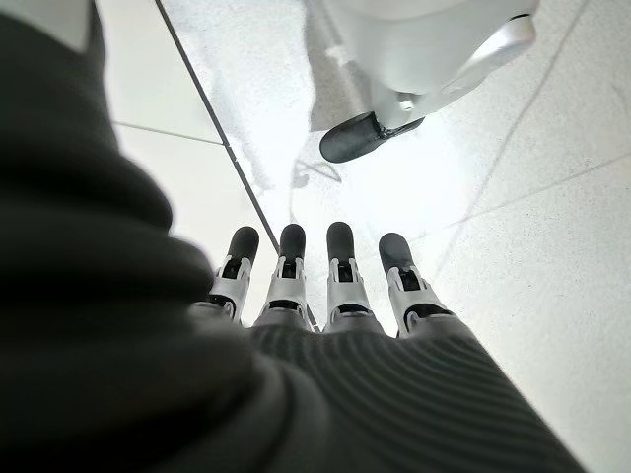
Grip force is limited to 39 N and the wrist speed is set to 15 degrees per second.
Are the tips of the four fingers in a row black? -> Yes, all four fingertips are black.
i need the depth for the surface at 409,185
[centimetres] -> 52.3 centimeters
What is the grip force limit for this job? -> 39 N
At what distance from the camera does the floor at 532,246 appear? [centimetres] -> 50.2 centimeters
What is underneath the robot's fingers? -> A pale floor
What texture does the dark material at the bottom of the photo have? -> It has a ribbed texture of fine curved ridges.
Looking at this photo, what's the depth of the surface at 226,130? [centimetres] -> 56.6 centimeters
